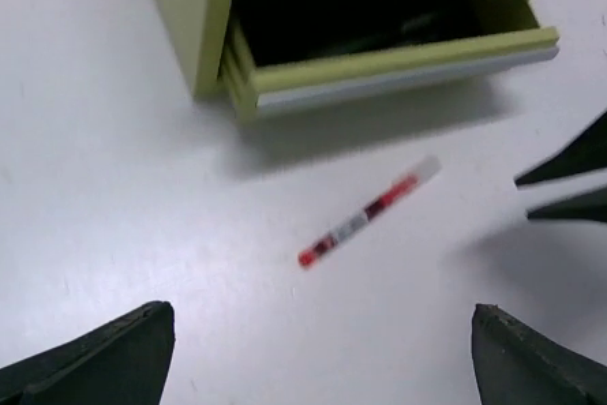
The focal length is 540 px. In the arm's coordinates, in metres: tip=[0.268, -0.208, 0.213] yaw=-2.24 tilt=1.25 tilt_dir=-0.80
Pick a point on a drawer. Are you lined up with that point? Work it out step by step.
Drawer: pixel (363, 37)
Going straight down, the gripper lands at: (219, 385)
Error right in the image ≈ 0.083 m
Error up in the image ≈ 0.256 m
Image right, in the arm's axes = (cos(yaw), sin(yaw)) = (cos(-2.24), sin(-2.24)) = (-0.620, -0.784)
Image up, in the arm's axes = (-sin(yaw), cos(yaw)) = (0.784, -0.620)
Move = error right · image right + error up · image up = 0.083 · (-0.620, -0.784) + 0.256 · (0.784, -0.620) = (0.149, -0.224) m
New position = tip + move = (0.268, -0.208) + (0.149, -0.224) = (0.417, -0.432) m
Length of the move = √(0.149² + (-0.224)²) = 0.269 m
Lined up (within 0.02 m)? 0.269 ≥ 0.02, so no
